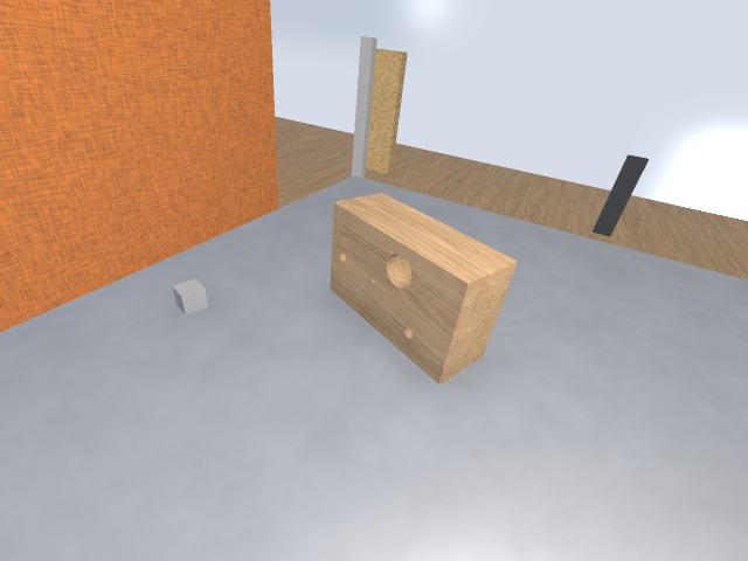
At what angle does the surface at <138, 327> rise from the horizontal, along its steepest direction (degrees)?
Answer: roughly 0 deg
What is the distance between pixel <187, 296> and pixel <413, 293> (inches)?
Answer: roughly 8.6 inches
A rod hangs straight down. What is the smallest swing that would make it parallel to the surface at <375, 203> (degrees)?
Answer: roughly 90 deg
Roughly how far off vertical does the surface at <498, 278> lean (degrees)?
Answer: roughly 0 deg
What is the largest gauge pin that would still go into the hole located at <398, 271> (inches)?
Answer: roughly 1.2 inches
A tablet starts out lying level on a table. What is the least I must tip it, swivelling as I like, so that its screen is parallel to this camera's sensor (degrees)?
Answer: roughly 57 deg
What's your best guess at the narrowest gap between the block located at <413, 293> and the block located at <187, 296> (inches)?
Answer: roughly 5.1 inches
